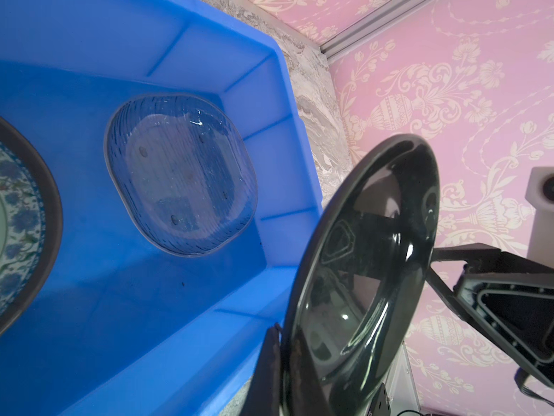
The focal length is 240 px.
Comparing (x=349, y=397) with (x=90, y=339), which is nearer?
(x=349, y=397)

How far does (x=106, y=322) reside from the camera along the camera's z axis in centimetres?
18.1

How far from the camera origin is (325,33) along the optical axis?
575 mm

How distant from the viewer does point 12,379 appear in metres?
0.14

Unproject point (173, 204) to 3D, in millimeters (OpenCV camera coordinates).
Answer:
(-96, -3, 227)

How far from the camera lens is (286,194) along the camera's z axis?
0.900 feet

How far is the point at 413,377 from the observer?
0.71 m

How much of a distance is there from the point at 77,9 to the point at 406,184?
0.21 metres

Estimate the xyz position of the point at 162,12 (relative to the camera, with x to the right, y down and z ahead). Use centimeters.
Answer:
(-7.6, -12.3, 16.0)

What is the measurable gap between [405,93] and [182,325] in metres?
0.64

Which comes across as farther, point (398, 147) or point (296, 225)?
point (296, 225)

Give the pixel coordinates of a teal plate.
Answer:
[5,214]

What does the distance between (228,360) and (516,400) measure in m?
0.81

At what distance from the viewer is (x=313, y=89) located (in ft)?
1.67

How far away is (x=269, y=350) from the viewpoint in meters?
0.08

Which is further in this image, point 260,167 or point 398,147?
point 260,167

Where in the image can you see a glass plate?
(182, 173)

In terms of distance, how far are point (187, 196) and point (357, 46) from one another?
601 mm

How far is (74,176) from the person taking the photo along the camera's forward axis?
0.18 m
